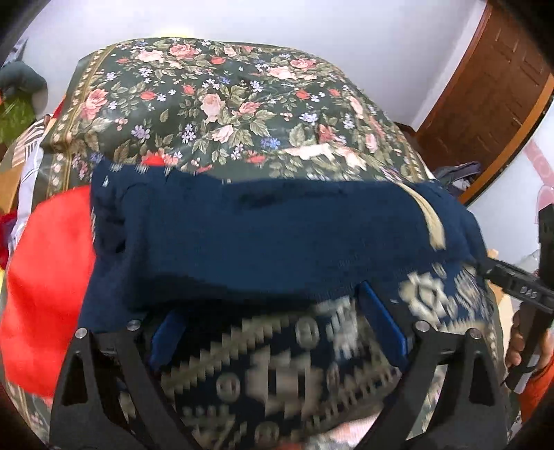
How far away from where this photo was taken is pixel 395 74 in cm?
116.9

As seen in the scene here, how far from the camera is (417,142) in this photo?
5.465 ft

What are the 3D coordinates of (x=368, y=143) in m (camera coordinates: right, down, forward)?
(0.156, -0.138, 0.322)

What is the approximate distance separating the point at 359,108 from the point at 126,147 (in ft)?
1.26

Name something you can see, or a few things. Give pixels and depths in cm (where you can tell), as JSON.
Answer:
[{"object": "wooden door", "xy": [492, 83]}, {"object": "red cloth", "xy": [45, 277]}, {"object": "beige drawstring", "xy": [433, 222]}, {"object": "floral bedspread", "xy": [225, 104], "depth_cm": 29.9}]

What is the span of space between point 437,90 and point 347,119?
200.0cm

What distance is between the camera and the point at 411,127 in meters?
1.72

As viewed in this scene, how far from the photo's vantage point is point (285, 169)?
0.20 m

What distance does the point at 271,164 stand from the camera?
209 mm

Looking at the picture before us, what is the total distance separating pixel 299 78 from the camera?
13.46 inches

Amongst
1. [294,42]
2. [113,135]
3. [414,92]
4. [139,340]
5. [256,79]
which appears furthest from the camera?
[414,92]

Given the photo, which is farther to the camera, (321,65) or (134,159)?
(321,65)

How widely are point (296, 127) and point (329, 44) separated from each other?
119.6cm

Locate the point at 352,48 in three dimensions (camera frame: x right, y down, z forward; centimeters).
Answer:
(48.2, -113.2, 95.9)

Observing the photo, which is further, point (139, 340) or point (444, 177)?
point (444, 177)

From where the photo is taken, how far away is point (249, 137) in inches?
10.73

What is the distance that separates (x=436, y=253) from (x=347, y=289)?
71 mm

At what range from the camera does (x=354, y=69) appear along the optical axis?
1112 millimetres
